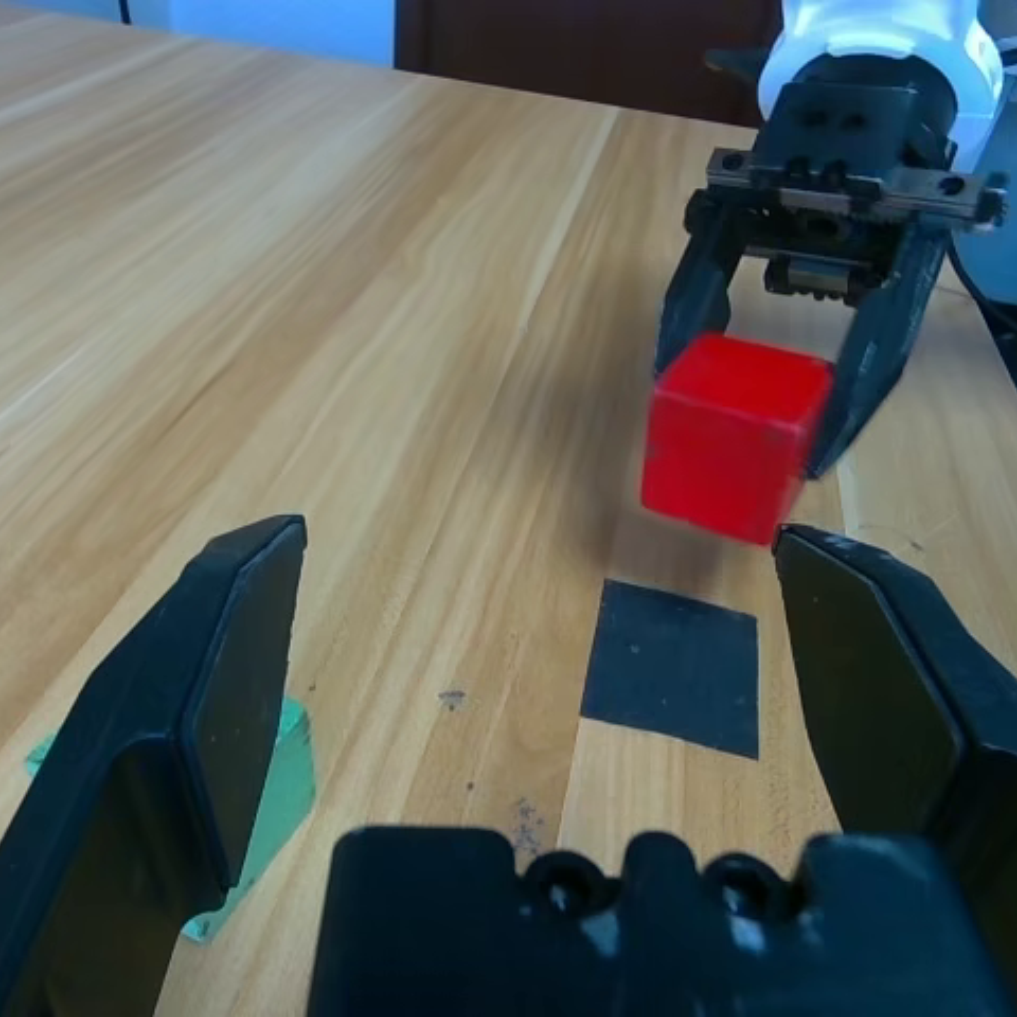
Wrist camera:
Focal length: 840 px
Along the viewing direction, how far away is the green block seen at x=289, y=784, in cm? 18.2 cm.
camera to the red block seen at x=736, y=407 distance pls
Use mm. 207 mm.
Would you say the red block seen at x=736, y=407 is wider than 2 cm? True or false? True.
